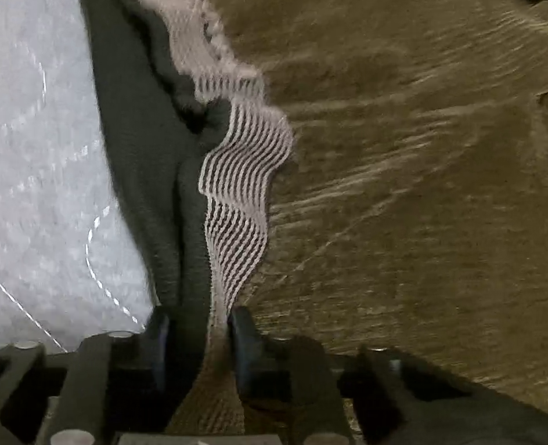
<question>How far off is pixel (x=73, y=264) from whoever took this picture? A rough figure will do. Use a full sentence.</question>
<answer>In camera coordinates, pixel (x=73, y=264) has a depth of 22 centimetres.</answer>
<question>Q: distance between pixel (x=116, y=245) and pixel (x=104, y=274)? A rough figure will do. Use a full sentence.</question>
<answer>The straight-line distance between pixel (x=116, y=245) and pixel (x=104, y=274) is 2 centimetres.</answer>
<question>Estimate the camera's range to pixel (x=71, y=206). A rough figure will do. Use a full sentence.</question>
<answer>Along the camera's viewing axis, pixel (x=71, y=206) is 23 centimetres out.</answer>
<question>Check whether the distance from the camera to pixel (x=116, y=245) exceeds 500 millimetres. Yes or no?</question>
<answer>No</answer>
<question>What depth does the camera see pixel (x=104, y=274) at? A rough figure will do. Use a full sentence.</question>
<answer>The depth of pixel (x=104, y=274) is 23 centimetres.</answer>
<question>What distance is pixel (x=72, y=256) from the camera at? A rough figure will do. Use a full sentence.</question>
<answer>From the lens, pixel (x=72, y=256) is about 22 centimetres away.</answer>
